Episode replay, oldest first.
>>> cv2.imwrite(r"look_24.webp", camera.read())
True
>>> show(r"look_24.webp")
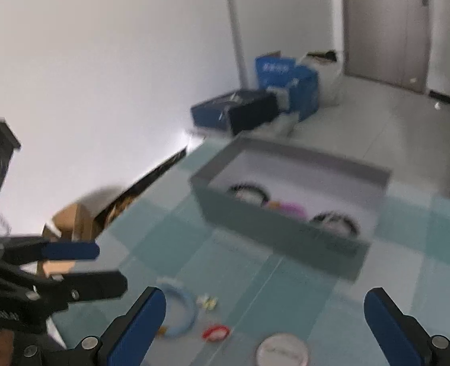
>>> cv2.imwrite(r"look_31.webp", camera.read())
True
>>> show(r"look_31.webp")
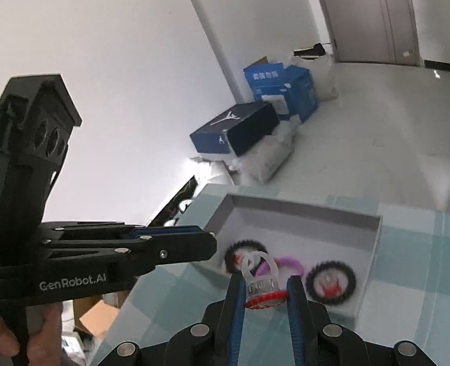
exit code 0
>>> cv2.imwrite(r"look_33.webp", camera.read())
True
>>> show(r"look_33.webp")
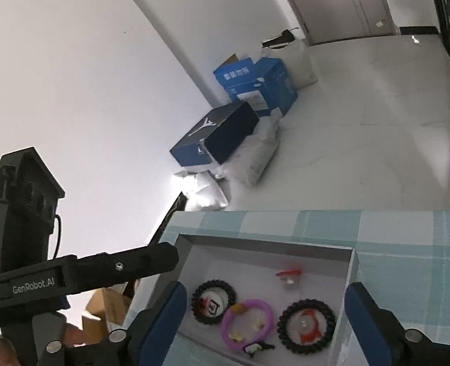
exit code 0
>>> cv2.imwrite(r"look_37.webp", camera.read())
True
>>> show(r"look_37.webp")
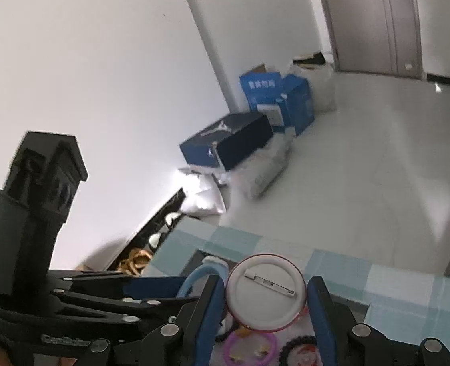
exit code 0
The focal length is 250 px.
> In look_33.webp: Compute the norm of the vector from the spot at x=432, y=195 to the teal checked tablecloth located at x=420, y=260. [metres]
Approximately 0.61 metres
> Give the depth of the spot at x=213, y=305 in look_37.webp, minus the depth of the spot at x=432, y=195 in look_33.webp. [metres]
-0.46 metres
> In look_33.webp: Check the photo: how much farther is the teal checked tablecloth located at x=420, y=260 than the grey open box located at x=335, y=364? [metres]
Approximately 0.04 metres
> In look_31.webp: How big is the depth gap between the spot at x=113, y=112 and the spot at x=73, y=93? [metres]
Approximately 0.14 metres
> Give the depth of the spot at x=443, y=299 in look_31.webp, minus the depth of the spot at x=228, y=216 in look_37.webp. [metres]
-0.87 metres
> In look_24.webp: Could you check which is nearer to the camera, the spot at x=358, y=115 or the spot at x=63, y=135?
The spot at x=63, y=135
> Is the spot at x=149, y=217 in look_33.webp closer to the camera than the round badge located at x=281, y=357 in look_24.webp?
No
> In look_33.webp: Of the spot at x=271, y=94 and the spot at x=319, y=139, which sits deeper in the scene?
The spot at x=271, y=94
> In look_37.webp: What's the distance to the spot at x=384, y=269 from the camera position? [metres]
Approximately 0.21 metres
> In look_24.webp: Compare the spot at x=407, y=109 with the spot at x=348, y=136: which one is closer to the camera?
The spot at x=348, y=136
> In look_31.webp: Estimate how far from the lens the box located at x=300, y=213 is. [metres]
Approximately 0.25 metres
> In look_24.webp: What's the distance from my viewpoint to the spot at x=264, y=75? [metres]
Approximately 1.35 metres
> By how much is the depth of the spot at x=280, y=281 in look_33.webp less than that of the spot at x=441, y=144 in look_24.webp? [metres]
0.78 metres
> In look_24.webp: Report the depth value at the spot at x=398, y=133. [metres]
Approximately 1.15 metres
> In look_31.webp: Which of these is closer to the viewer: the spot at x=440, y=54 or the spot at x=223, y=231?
The spot at x=223, y=231
